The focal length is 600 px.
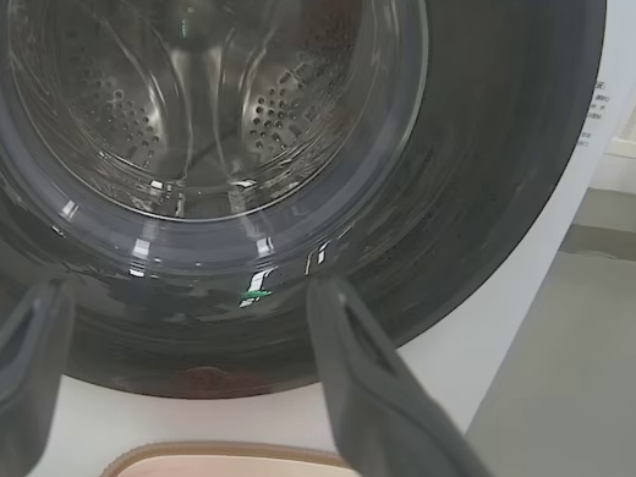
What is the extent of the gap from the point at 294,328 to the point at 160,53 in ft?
0.747

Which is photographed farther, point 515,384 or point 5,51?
point 515,384

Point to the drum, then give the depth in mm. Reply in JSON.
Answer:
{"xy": [187, 76], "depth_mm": 423}

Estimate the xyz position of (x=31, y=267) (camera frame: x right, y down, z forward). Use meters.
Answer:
(-0.209, 0.022, 0.409)

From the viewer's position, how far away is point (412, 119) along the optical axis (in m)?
0.424

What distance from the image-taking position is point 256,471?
567 mm

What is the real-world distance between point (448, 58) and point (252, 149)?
0.149 metres

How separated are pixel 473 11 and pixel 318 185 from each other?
0.160 m

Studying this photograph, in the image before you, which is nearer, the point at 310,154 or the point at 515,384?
the point at 310,154

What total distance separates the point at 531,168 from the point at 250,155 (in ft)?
0.630

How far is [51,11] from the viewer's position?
37.9 centimetres

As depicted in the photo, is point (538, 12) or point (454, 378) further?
point (454, 378)

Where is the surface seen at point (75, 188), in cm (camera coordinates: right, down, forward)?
(-18.7, -3.8, 44.1)

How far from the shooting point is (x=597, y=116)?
46.7 cm

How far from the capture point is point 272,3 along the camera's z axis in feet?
1.300

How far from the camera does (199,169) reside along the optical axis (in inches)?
18.16

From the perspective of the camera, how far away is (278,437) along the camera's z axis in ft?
1.865

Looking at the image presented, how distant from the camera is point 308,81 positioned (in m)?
0.430
